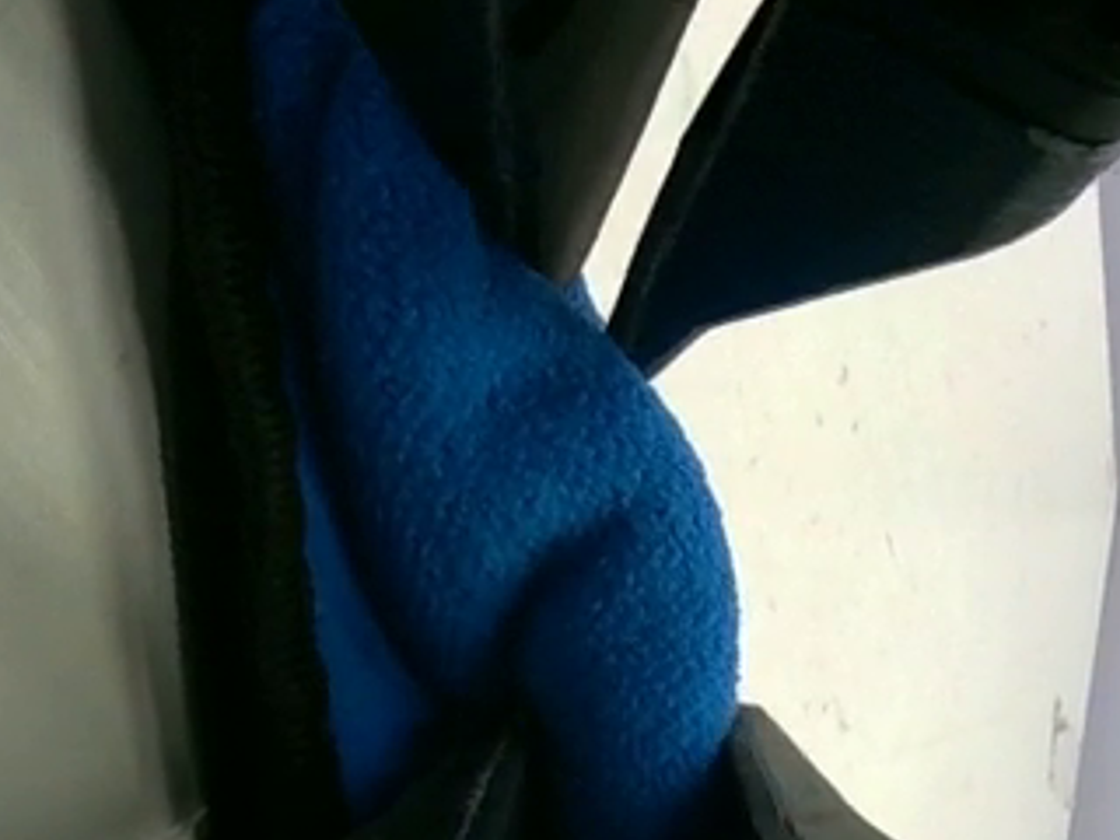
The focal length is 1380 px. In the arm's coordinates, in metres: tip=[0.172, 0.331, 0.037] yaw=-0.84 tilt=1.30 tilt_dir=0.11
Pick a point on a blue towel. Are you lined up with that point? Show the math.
Blue towel: pixel (512, 516)
Spot straight below the gripper: (380, 728)
Error right in the image ~ -0.025 m (measured parallel to the ground, though from here the point appears right of the landing spot)
Error up in the image ~ 0.023 m
Image right, in the arm's axes = (cos(yaw), sin(yaw)) = (cos(-0.84), sin(-0.84)) = (0.667, -0.745)
Image up, in the arm's axes = (-sin(yaw), cos(yaw)) = (0.745, 0.667)
Move = error right * image right + error up * image up = -0.025 * (0.667, -0.745) + 0.023 * (0.745, 0.667) = (0.000, 0.034) m
Target = tip + move = (0.172, 0.331) + (0.000, 0.034) = (0.172, 0.365) m
Distance to move = sqrt(0.000**2 + 0.034**2) = 0.034 m
Lined up (within 0.02 m)? 0.034 >= 0.02, so no
